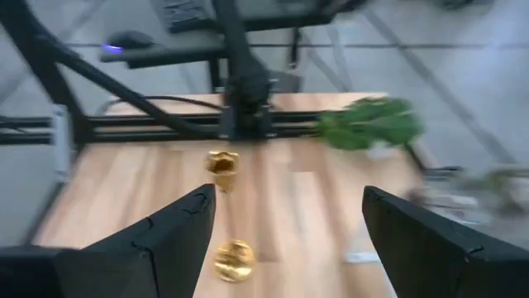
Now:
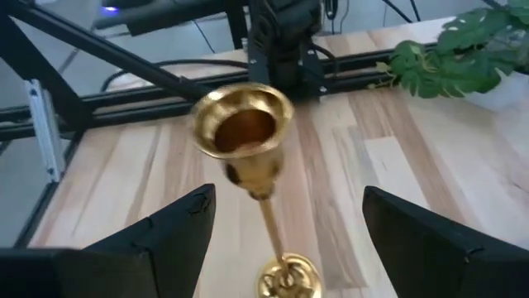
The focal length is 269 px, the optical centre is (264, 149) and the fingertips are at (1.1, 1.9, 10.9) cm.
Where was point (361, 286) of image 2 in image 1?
[279, 262]
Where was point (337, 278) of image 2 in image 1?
[265, 256]
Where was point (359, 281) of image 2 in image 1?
[279, 259]
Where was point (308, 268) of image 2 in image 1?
[247, 249]
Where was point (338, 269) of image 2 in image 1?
[267, 250]
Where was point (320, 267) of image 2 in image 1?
[255, 249]
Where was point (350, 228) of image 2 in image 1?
[277, 226]
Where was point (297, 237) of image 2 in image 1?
[242, 229]
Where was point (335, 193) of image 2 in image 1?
[271, 204]
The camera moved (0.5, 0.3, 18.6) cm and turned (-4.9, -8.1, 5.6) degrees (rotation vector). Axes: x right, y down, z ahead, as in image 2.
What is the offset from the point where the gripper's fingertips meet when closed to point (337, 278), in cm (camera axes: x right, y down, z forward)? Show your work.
In image 1: (265, 256)
Lens distortion: small
Corrected for the turn = (265, 256) rotated by (4.9, 8.1, -5.6) degrees = (312, 229)
Disparity in y = 229 - 278 = -49 px
Pixels from centre = 229 - 149 = 80 px
Depth = (focal length * move down - pixels from centre * move ahead) / disparity = (269 * 0.3 - 80 * 18.6) / (-49) = (80.7 - 1488) / (-49) = -1407.3 / (-49) = 28.7 cm
Right of the camera = (x - centre x) * depth / focal length = (337 - 264) * 28.7 / 269 = 7.8 cm
Down from the camera = (y - centre y) * depth / focal length = (278 - 149) * 28.7 / 269 = 13.8 cm
From the fingertips = (right, down, depth) - fingertips = (7.8, 13.8, 28.7) - (1.1, 1.9, 10.9) = (6.7, 11.9, 17.8) cm
Between the fingers? no
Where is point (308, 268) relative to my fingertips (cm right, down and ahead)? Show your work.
In image 1: (247, 249)
Lens distortion: small
Corrected for the turn = (247, 249) rotated by (4.9, 8.1, -5.6) degrees = (294, 223)
Disparity in y = 223 - 268 = -45 px
Pixels from centre = 223 - 149 = 74 px
Depth = (focal length * move down - pixels from centre * move ahead) / disparity = (269 * 0.3 - 74 * 18.6) / (-45) = (80.7 - 1376.4) / (-45) = -1295.7 / (-45) = 28.8 cm
Right of the camera = (x - centre x) * depth / focal length = (308 - 264) * 28.8 / 269 = 4.7 cm
Down from the camera = (y - centre y) * depth / focal length = (268 - 149) * 28.8 / 269 = 12.7 cm
From the fingertips = (right, down, depth) - fingertips = (4.7, 12.7, 28.8) - (1.1, 1.9, 10.9) = (3.6, 10.8, 17.9) cm
Between the fingers? no
